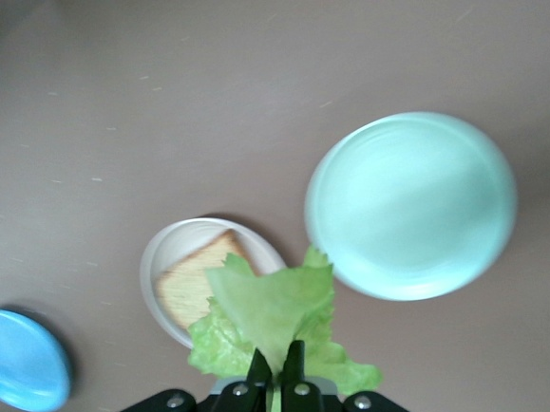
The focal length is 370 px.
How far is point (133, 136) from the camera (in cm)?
44.1
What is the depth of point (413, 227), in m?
0.400
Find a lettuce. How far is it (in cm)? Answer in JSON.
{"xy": [264, 312], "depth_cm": 14.1}
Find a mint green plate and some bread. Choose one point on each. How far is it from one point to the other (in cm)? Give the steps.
Mint green plate: pixel (412, 198), depth ≈ 39.0 cm
Bread: pixel (182, 289), depth ≈ 47.5 cm
Difference across the image ≈ 29.4 cm
Depth difference = 47.5 − 39.0 = 8.5 cm
Straight-line distance = √(difference across the image² + depth difference²) = √(29.4² + 8.5²) = 30.6 cm
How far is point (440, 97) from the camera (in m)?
0.356
